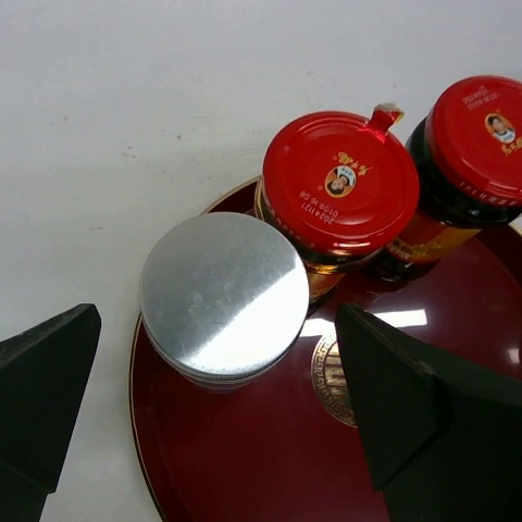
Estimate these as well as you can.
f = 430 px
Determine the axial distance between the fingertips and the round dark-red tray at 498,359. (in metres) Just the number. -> 0.054
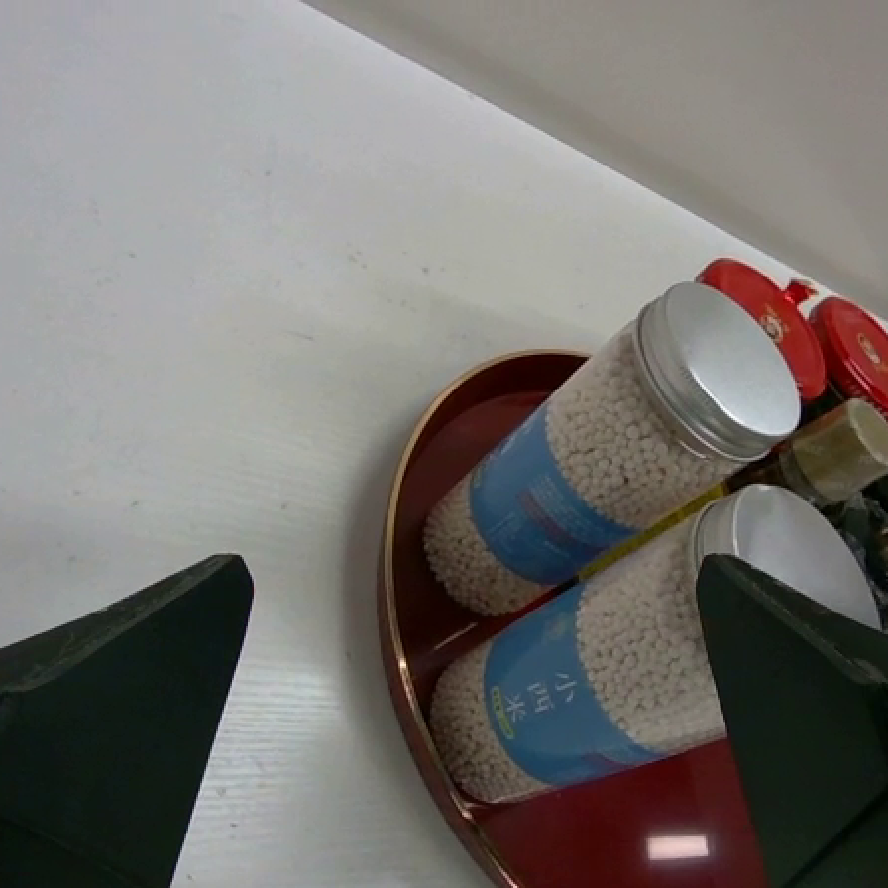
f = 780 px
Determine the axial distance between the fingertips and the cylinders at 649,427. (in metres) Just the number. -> 0.077
